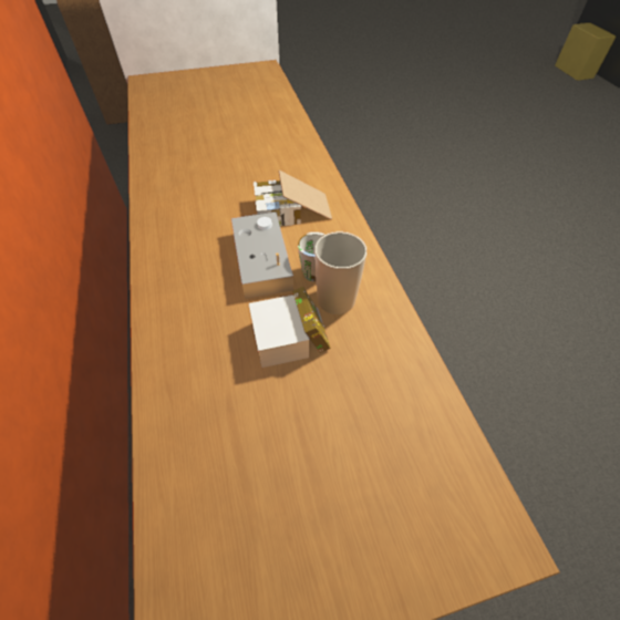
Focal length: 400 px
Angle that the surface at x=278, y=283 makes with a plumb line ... 1°
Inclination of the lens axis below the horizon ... 53°
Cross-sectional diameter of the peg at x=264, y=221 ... 3.3 cm
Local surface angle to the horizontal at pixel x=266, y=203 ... 1°
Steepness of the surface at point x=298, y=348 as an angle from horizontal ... 89°
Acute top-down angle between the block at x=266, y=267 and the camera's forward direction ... 13°
